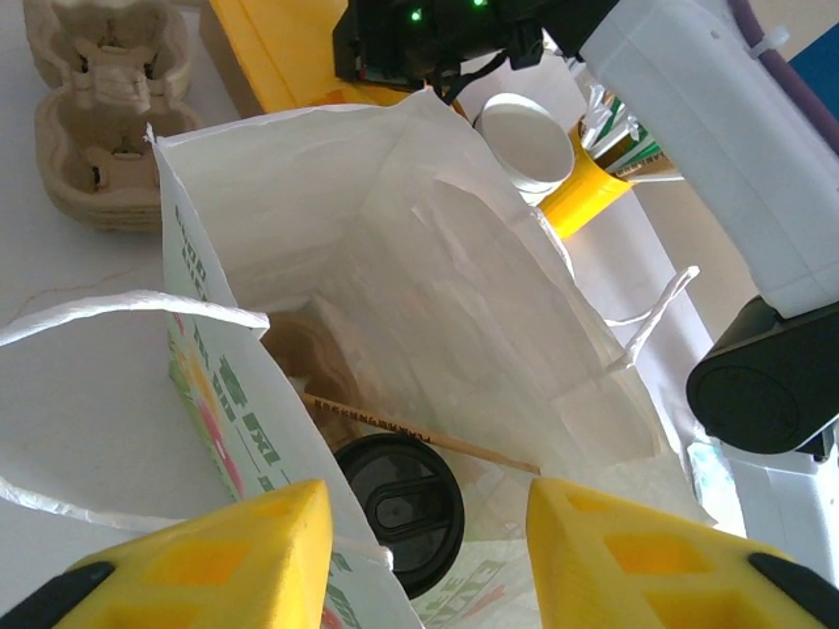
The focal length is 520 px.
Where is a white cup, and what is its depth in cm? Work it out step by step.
Pixel: (528, 143)
Edge pixels: (497, 96), (558, 186)
Span in the image = √((558 - 497)² + (186 - 96)²) = 109 px
Actual span ≈ 8.9 cm
Distance from the camera = focal length · actual span / span in the image = 520 · 8.9 / 109 = 42.5 cm
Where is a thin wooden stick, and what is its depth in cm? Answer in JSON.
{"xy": [452, 444], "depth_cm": 29.5}
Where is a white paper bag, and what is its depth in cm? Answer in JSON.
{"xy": [376, 222], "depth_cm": 28.6}
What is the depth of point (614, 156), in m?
0.514
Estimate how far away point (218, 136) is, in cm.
17.2
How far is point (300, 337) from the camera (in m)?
0.389
